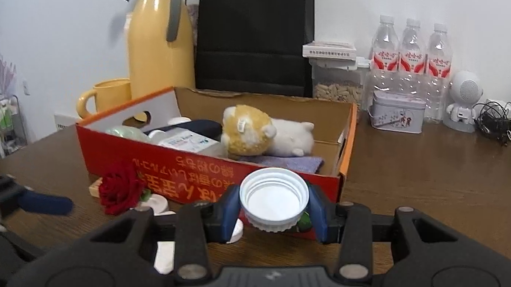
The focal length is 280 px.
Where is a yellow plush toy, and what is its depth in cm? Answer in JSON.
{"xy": [248, 128], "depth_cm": 28.3}
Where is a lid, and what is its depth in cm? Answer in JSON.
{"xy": [272, 195], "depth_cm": 14.4}
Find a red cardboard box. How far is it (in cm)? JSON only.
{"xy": [184, 177], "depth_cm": 24.6}
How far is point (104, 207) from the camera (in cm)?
25.1
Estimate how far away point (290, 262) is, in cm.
20.5
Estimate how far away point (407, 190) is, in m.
0.303
